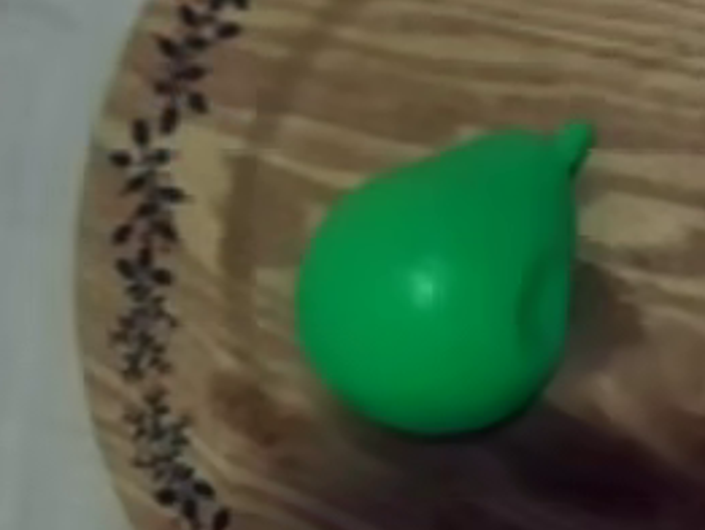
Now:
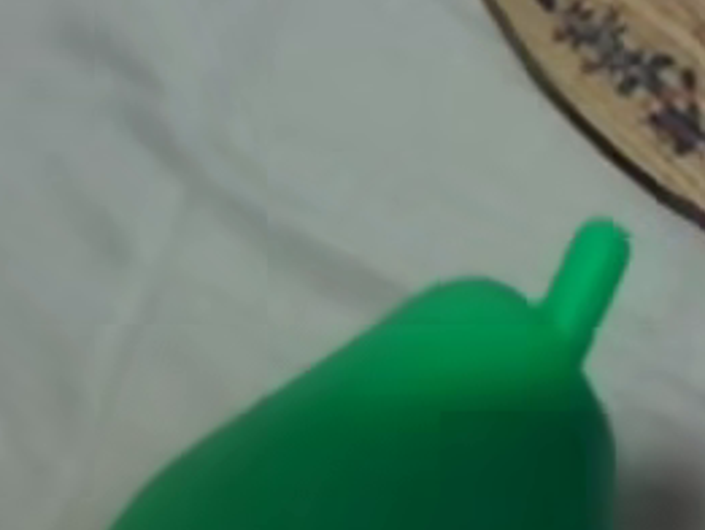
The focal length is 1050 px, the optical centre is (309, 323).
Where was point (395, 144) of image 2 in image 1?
out of view
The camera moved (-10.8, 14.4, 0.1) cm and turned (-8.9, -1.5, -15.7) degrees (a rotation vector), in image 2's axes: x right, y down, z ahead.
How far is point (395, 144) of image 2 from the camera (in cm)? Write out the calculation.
In image 1: out of view, so can't triangulate
Estimated depth ≈ 36.3 cm
